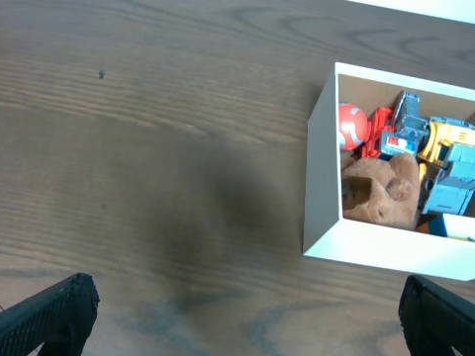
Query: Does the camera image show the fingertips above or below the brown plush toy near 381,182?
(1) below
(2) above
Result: 1
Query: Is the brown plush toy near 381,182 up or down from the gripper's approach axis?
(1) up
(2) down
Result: 2
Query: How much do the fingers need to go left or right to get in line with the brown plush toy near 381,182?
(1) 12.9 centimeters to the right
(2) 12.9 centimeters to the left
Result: 1
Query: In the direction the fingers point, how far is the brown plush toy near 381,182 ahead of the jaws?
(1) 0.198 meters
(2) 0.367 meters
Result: 1
